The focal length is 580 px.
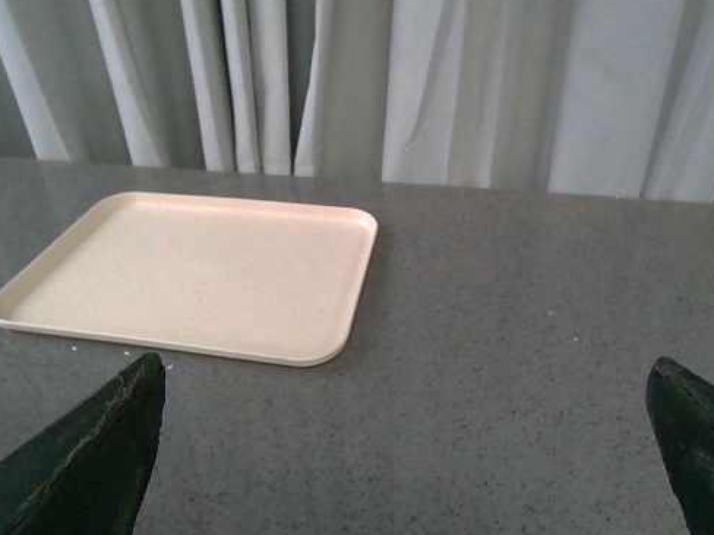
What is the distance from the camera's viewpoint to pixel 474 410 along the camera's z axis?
1.337ft

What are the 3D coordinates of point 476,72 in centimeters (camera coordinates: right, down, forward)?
(12.5, -20.4, 59.9)

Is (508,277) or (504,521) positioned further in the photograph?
(508,277)

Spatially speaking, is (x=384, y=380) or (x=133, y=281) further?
(x=133, y=281)

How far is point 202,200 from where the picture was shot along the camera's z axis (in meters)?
0.649

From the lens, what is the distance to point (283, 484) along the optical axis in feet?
1.180

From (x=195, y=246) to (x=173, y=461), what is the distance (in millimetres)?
261

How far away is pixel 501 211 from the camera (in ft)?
2.118

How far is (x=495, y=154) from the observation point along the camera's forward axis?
0.652 metres

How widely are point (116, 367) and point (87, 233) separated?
22.0cm

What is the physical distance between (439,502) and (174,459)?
0.168 metres

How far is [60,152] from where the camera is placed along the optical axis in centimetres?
75.7

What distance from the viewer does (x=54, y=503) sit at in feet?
0.229

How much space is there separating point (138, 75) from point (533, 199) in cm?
48.2

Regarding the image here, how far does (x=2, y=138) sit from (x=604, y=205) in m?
0.796

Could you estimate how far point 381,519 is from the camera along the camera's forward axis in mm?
340

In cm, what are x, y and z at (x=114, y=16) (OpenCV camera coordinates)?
(-26.5, -27.5, 62.3)

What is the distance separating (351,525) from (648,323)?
0.301m

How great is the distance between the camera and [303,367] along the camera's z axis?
1.454 feet

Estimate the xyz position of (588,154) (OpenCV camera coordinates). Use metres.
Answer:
(0.252, -0.124, 0.626)

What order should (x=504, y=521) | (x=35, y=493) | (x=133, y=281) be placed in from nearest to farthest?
(x=35, y=493)
(x=504, y=521)
(x=133, y=281)

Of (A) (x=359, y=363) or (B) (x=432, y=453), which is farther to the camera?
(A) (x=359, y=363)

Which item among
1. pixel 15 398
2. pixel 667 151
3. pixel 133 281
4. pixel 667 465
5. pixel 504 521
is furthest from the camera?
pixel 667 151
